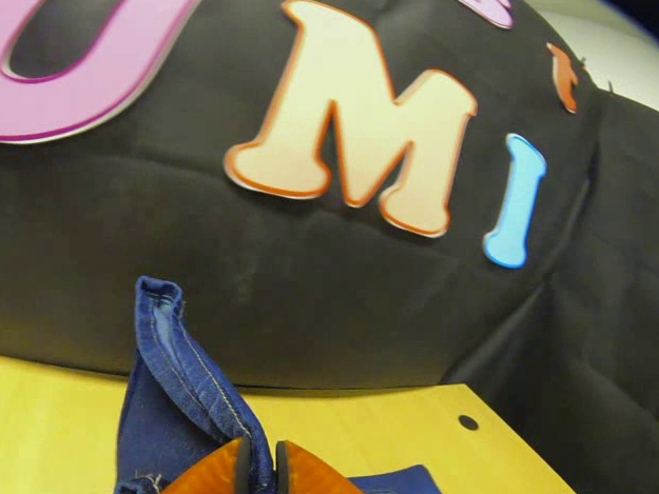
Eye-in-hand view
1. What's the z-distance of pixel [190, 67] from the camera? I need it in millimetres. No need to be exact. Digits only.
263
2. Compared with the black cloth wall at pixel [20, 236], is pixel [99, 344] closer to the camera?
no
3. how far between pixel [65, 143] and the black cloth wall at pixel [20, 236]
I need it in millimetres. No need to be exact. Digits only.
124
4. How far away does pixel [306, 341] sit from the point where this was shot? I need it in millimetres. No need to be exact. Digits only.
446
5. Depth estimate for pixel [331, 396], please. I need it in millimetres. No need to be exact. Digits only.
511
6. Checking: how far is pixel [65, 143] from my camera right now? I need it in millimetres. No need to be exact. Digits only.
236
7. What's the camera depth reading for pixel [475, 241]? I need it in millimetres. No need to be exact. Digits only.
519
8. Say whether pixel [296, 314] is located less than 900mm from the camera that shot this.
yes
